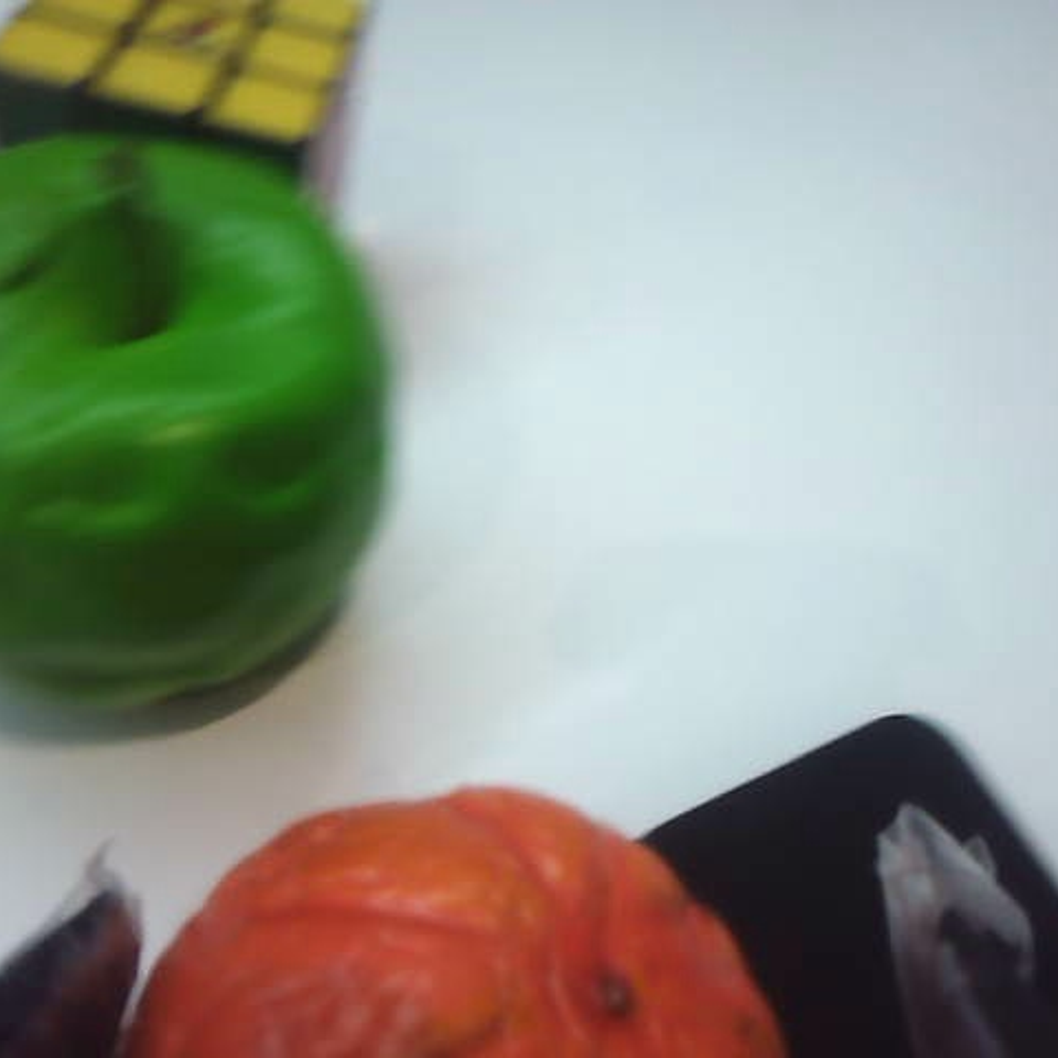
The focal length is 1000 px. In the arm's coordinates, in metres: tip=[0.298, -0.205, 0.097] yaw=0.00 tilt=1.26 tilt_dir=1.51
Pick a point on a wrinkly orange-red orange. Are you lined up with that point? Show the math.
Wrinkly orange-red orange: at (470, 924)
Spot straight below the gripper: (511, 932)
Gap right in the picture ≈ -0.004 m
Gap up in the picture ≈ -0.003 m
Picture right, in the arm's axes = (cos(yaw), sin(yaw)) = (cos(0.00), sin(0.00)) = (1.000, 0.000)
Picture up, in the arm's axes = (-sin(yaw), cos(yaw)) = (0.000, 1.000)
Move = gap right × picture right + gap up × picture up = -0.004 × (1.000, 0.000) + (-0.003) × (0.000, 1.000) = (-0.004, -0.003) m
Target = tip + move = (0.298, -0.205) + (-0.004, -0.003) = (0.294, -0.208) m
Distance to move = √((-0.004)² + (-0.003)²) = 0.005 m
Lined up (within 0.02 m)? 0.005 < 0.02, so yes
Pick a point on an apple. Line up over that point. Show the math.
Apple: at (137, 351)
Spot straight below the gripper: (511, 932)
Gap right in the picture ≈ -0.054 m
Gap up in the picture ≈ 0.066 m
Picture right, in the arm's axes = (cos(yaw), sin(yaw)) = (cos(0.00), sin(0.00)) = (1.000, 0.000)
Picture up, in the arm's axes = (-sin(yaw), cos(yaw)) = (0.000, 1.000)
Move = gap right × picture right + gap up × picture up = -0.054 × (1.000, 0.000) + 0.066 × (0.000, 1.000) = (-0.054, 0.066) m
Target = tip + move = (0.298, -0.205) + (-0.054, 0.066) = (0.244, -0.139) m
Distance to move = √((-0.054)² + 0.066²) = 0.085 m
Lined up before moving (within 0.02 m)? 0.085 ≥ 0.02, so no
